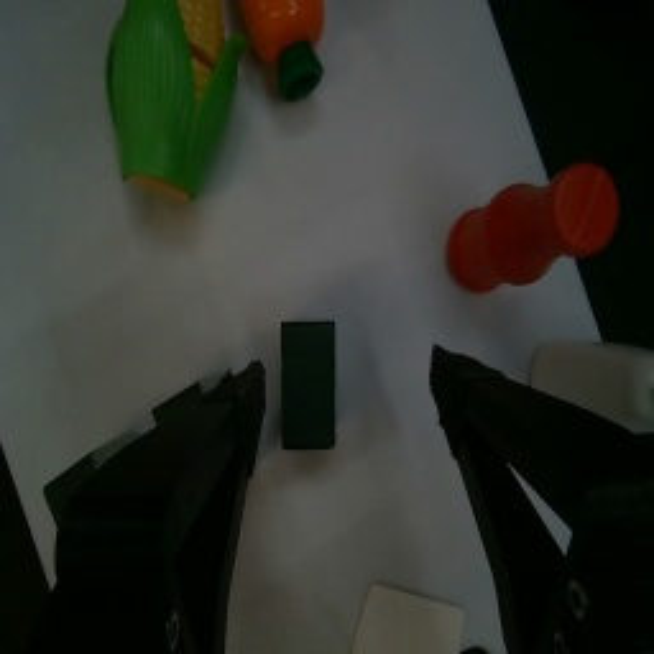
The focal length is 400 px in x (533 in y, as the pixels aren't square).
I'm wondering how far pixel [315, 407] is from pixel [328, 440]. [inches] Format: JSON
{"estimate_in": 0.4}
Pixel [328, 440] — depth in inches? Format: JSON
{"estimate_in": 6.1}
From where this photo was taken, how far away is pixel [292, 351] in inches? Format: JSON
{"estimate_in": 6.0}
